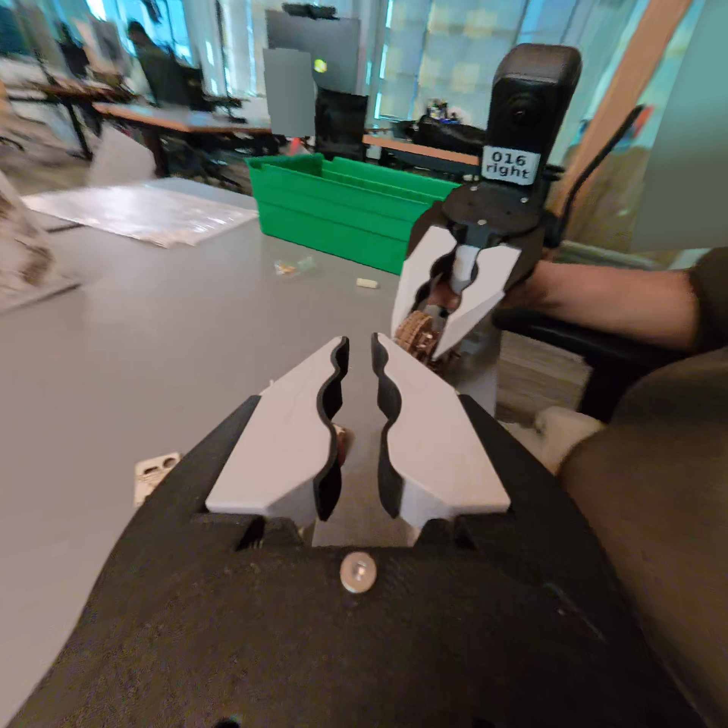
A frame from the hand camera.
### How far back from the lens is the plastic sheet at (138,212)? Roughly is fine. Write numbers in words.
fifty centimetres

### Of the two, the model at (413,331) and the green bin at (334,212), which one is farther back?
the green bin

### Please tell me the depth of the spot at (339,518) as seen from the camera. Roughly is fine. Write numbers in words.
eighteen centimetres

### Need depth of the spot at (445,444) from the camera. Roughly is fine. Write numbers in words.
eight centimetres

